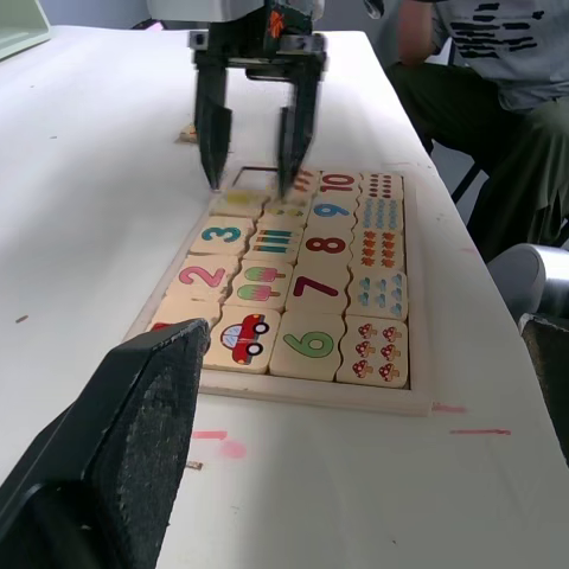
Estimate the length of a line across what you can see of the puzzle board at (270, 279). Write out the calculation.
Physical size ≈ 12.8 cm
Opposite edges: (168, 269), (423, 296)
Size in the image = √((423 - 168)² + (296 - 269)²) = 256 px
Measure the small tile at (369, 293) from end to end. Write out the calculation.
Physical size ≈ 2.8 cm
Opposite edges: (347, 292), (406, 295)
Size in the image = √((406 - 347)² + (295 - 292)²) = 59 px
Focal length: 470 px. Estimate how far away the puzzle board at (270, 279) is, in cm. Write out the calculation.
Distance = focal length × physical size / size in the image = 470 × 12.8 / 256 = 23.5 cm
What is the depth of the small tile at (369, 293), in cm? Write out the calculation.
Distance = focal length × physical size / size in the image = 470 × 2.8 / 59 = 22.3 cm
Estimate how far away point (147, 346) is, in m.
0.075
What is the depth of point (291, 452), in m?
0.162
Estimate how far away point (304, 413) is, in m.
0.175
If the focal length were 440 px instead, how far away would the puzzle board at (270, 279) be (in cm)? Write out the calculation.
Distance = focal length × physical size / size in the image = 440 × 12.8 / 256 = 22.0 cm
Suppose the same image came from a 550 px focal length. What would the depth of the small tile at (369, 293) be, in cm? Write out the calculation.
Distance = focal length × physical size / size in the image = 550 × 2.8 / 59 = 26.1 cm
